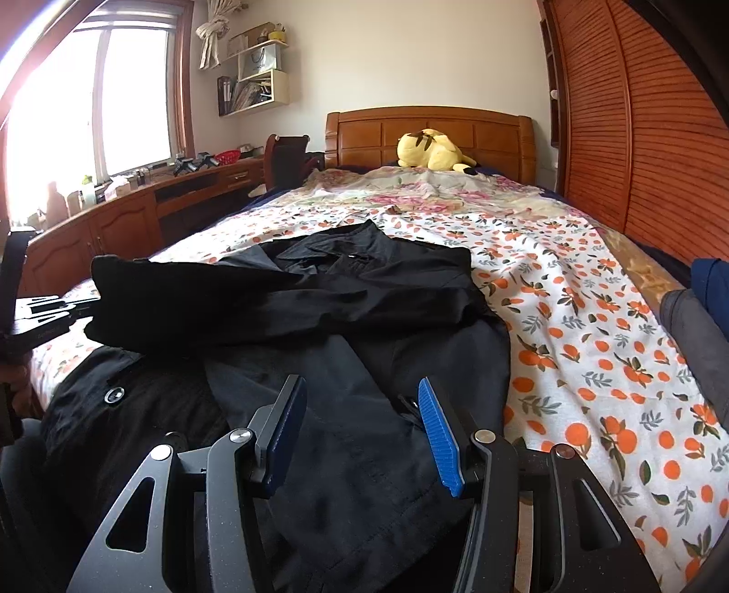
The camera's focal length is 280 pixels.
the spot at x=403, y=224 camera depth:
675 millimeters
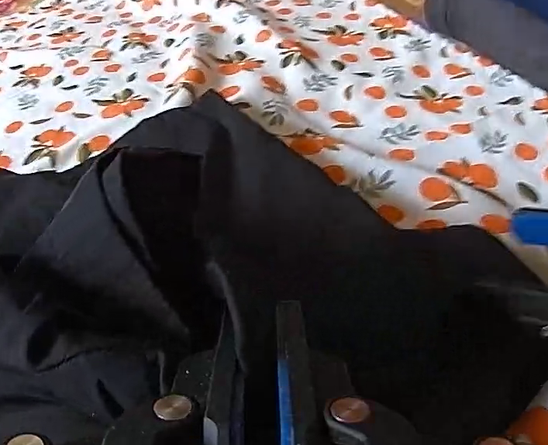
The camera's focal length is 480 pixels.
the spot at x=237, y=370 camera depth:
94 millimeters
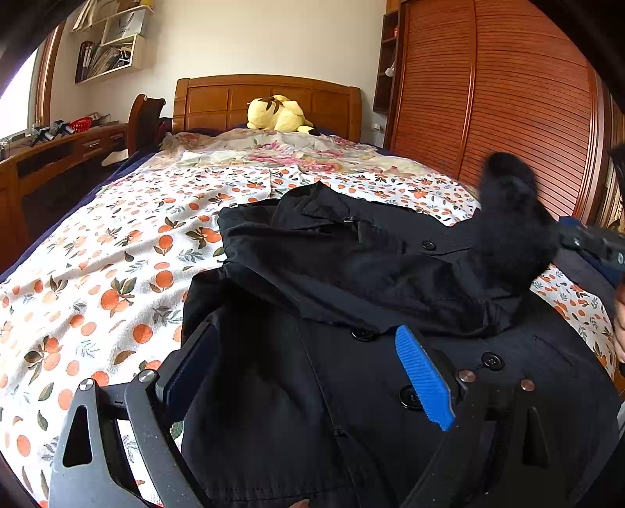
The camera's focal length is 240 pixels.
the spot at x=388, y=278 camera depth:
223 millimeters
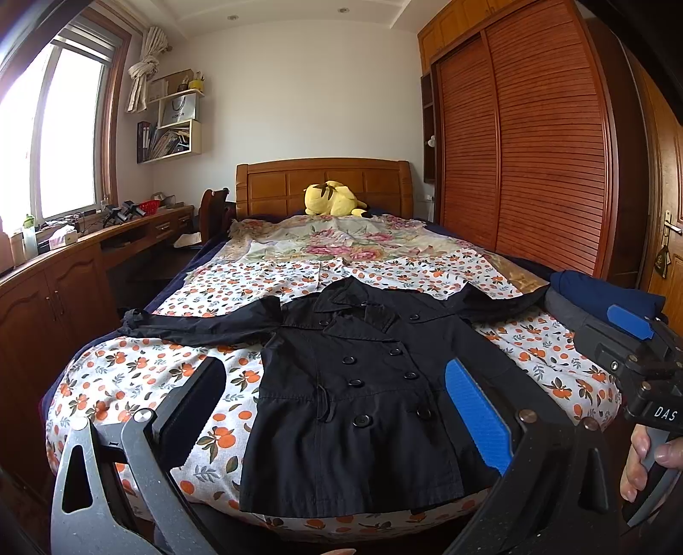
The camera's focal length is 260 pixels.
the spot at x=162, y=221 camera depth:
1431 millimeters
